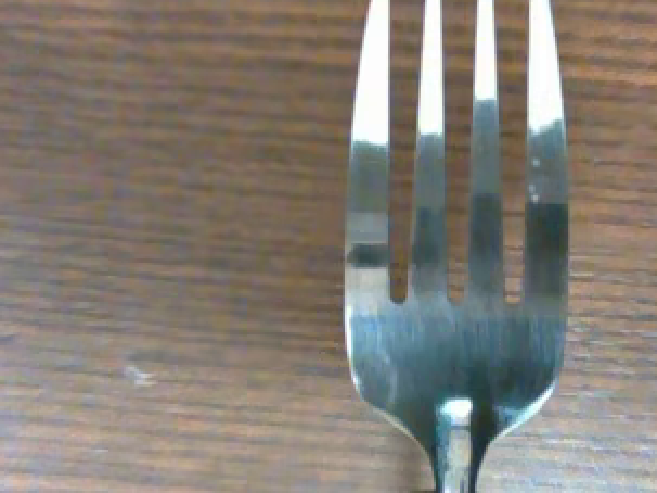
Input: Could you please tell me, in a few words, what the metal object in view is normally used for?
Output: Picking up and eating food
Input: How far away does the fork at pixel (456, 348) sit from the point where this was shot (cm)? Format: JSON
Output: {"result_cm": 8.8}
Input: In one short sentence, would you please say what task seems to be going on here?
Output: The camera is positioned over a fork on a surface, perhaps to pick it up, but no grasp is visible.
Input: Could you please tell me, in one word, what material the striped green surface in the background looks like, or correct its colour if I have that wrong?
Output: Brown
